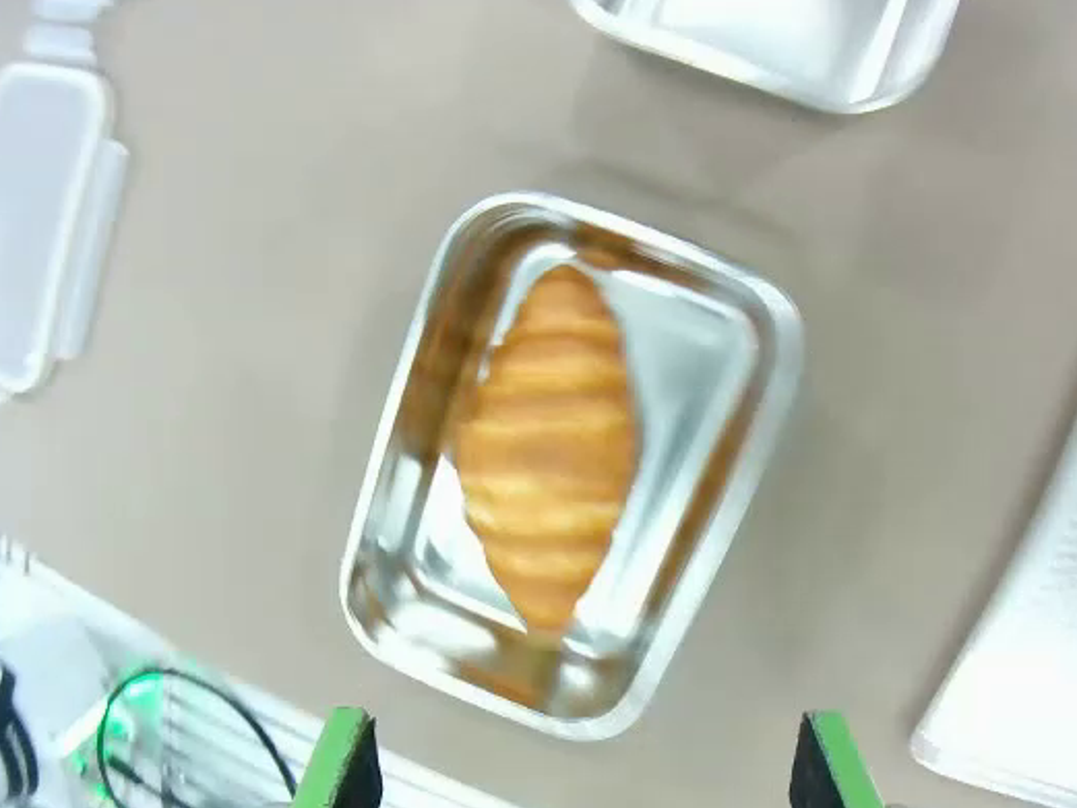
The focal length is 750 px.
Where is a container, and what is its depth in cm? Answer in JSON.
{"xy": [710, 331], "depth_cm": 28.4}
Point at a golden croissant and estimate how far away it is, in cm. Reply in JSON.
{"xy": [548, 432], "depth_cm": 27.0}
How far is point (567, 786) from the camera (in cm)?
35.9
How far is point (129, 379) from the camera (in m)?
0.34
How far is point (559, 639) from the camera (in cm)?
31.4
